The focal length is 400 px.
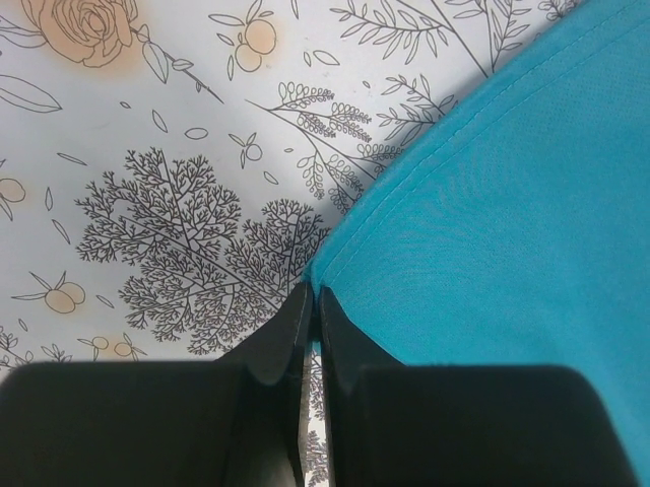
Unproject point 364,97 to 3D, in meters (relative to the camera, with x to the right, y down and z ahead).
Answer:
(0.016, -0.052, 0.138)

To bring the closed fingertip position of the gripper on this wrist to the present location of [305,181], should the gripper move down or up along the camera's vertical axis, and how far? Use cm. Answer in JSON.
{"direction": "up", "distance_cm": 4.2}

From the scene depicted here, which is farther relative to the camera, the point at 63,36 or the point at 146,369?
the point at 63,36

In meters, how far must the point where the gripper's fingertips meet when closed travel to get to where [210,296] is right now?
0.042

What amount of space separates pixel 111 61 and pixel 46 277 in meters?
0.081

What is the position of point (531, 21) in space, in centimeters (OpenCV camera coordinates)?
(7.4, -7.8, 13.6)

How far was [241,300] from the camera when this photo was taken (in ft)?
0.530

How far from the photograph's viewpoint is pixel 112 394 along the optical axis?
0.104ft

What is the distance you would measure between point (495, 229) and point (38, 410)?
162 mm

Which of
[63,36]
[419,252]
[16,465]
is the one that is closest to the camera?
[16,465]

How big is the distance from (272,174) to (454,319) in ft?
0.333

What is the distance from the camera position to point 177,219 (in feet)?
0.474

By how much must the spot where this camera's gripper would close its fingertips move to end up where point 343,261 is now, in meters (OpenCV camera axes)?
(0.012, -0.012, 0.008)

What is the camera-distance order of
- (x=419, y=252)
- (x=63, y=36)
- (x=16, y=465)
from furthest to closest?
(x=419, y=252), (x=63, y=36), (x=16, y=465)

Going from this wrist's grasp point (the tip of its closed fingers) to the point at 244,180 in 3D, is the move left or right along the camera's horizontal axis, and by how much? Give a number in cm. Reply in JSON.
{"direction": "left", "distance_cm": 2.5}

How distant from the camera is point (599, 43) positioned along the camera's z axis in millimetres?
140

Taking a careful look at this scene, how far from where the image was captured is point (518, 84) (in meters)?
0.142

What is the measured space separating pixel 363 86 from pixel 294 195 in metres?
0.045

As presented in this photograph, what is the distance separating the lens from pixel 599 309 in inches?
7.30

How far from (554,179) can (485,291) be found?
5.3 centimetres

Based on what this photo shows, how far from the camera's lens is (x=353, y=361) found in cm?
7.8

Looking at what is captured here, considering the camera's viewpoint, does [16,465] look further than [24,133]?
No

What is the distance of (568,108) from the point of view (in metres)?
0.147

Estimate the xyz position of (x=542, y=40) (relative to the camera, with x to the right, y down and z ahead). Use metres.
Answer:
(0.079, -0.072, 0.137)

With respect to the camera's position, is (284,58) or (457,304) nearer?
(284,58)

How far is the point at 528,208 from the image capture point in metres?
0.160

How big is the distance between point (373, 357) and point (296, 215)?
0.080 meters
